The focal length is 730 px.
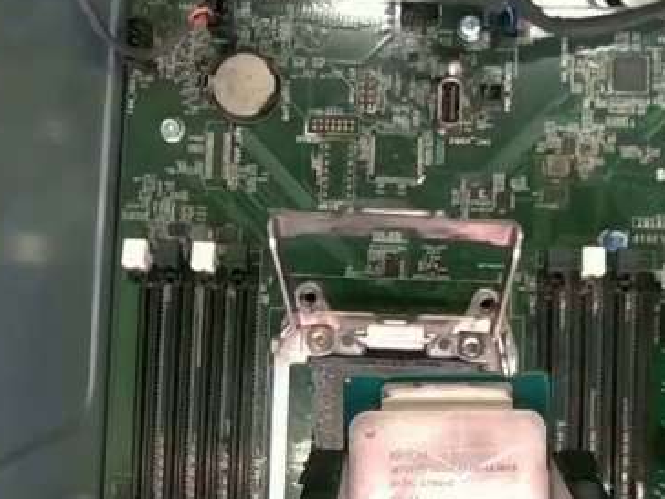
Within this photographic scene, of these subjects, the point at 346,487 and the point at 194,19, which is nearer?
the point at 346,487

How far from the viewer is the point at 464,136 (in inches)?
8.90

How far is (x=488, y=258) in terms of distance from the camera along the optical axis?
22.5 cm

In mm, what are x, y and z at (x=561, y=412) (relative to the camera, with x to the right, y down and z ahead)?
(71, 50, 220)

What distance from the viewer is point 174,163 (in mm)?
237

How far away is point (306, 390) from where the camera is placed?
230 mm

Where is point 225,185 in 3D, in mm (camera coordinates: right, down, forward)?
(-33, -21, 235)

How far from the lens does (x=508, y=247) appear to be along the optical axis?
0.222 metres

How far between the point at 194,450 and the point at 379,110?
4.75 inches

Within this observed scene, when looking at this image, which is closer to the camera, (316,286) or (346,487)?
(346,487)

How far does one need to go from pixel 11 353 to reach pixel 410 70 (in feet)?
0.453

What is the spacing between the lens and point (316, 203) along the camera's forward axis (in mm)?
232

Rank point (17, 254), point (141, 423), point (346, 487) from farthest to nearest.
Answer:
point (141, 423)
point (17, 254)
point (346, 487)

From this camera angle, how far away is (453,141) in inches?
8.92

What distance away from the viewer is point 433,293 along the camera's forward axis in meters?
0.227

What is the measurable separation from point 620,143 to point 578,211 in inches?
1.00

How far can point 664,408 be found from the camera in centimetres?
20.4

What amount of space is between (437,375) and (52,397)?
11.1 centimetres

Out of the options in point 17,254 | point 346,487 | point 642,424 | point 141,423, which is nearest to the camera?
point 346,487

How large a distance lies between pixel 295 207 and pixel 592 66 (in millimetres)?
105

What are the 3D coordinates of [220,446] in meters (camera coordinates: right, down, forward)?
(-0.034, 0.061, 0.234)

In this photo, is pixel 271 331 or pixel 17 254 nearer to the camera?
pixel 17 254

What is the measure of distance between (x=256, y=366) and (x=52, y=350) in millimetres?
59
